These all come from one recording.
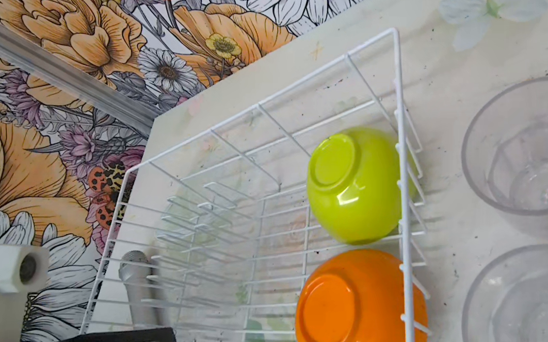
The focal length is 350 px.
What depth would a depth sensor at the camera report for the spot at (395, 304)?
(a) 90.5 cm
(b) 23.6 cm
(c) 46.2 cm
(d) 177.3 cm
b
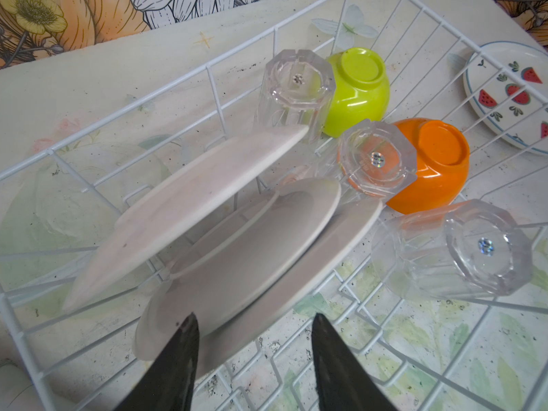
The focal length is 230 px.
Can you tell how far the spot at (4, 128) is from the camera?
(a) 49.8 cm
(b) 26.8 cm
b
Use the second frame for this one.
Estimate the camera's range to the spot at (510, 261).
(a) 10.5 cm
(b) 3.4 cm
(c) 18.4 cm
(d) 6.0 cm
c
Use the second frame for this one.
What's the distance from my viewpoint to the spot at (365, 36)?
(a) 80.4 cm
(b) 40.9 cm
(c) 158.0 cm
b
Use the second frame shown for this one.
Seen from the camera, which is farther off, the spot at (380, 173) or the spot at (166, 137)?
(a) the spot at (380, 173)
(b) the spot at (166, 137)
b
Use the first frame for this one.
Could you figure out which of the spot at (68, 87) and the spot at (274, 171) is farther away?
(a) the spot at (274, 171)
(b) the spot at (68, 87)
b
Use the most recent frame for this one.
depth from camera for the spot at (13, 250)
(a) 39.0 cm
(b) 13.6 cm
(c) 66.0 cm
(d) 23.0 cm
d
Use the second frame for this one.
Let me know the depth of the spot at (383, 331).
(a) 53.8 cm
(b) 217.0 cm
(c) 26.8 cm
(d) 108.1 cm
c
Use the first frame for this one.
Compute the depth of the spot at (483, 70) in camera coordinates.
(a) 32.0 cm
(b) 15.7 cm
a
